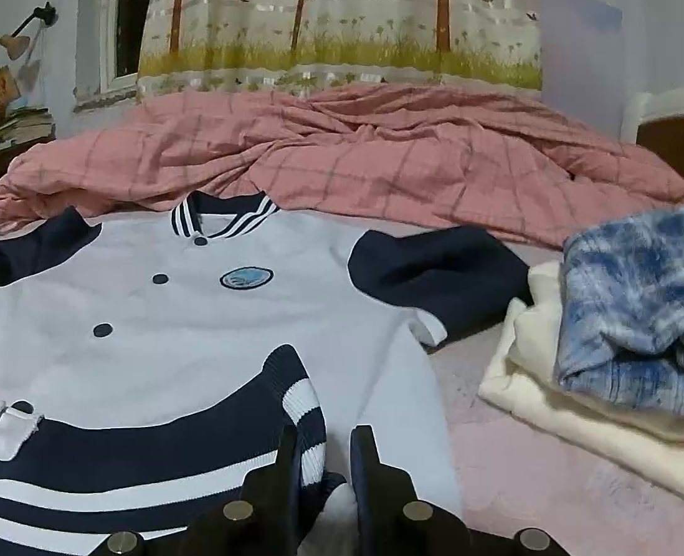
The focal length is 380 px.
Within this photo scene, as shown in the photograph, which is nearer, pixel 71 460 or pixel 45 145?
pixel 71 460

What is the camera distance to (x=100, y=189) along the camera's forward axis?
62.2cm

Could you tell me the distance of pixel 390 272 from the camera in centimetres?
37.9

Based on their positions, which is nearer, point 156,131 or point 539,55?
point 156,131

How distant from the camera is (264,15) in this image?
107.6 centimetres

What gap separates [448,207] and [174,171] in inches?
19.85

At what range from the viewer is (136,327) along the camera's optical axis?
0.290m

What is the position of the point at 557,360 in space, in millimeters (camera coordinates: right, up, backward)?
(124, -43, -190)

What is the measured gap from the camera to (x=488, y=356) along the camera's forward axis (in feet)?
0.953

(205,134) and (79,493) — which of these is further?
(205,134)

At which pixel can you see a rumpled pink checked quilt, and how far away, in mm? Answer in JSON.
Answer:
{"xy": [359, 166], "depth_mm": 622}

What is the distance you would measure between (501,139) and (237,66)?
933 millimetres

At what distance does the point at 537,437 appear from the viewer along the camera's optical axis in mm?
205

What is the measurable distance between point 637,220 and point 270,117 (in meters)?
0.723

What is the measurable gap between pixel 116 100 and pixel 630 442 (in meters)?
1.736

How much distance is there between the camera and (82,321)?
30.3 centimetres

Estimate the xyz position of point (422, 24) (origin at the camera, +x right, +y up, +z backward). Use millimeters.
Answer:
(256, 809, -995)

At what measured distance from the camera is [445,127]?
2.077 feet
